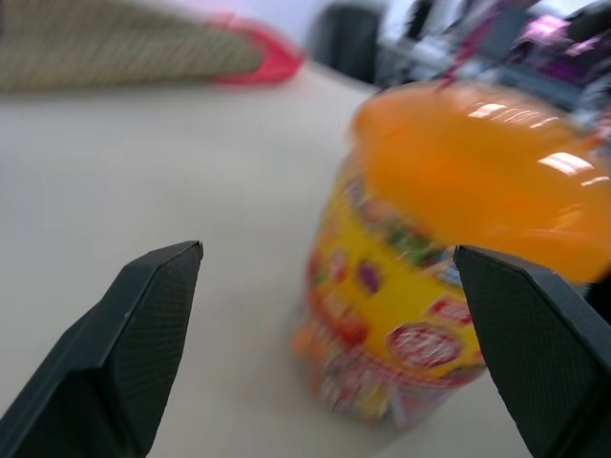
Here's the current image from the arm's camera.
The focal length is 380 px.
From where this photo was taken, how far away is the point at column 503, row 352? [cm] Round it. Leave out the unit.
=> 8
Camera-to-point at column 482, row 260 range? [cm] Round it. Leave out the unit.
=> 9
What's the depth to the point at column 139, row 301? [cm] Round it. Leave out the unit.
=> 7
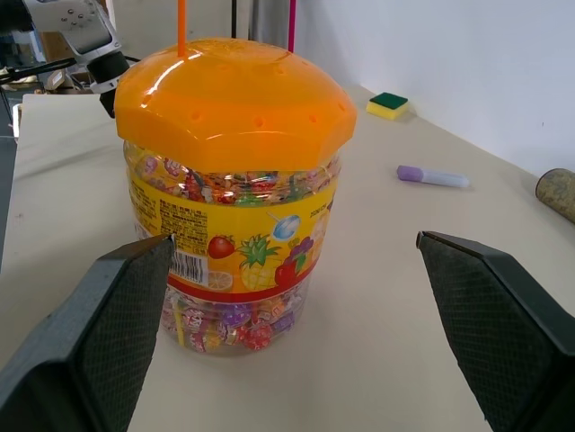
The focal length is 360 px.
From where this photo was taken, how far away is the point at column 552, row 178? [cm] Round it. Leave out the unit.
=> 49
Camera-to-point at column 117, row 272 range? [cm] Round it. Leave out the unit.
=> 7
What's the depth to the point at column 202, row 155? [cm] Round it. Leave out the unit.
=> 15
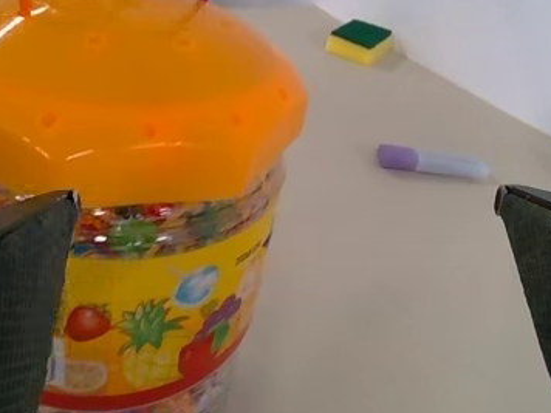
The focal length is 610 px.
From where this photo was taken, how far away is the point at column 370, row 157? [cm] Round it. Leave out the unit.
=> 55
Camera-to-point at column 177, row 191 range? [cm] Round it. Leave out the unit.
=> 17
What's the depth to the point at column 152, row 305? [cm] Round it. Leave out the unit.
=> 20
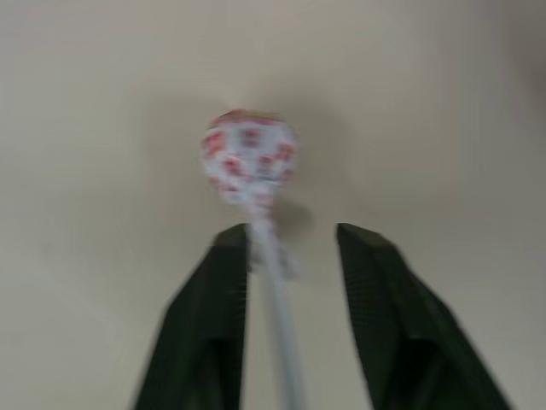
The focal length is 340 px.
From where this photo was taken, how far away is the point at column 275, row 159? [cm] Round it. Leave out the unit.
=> 10
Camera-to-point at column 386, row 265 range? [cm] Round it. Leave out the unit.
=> 7
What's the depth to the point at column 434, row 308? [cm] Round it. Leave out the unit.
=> 7
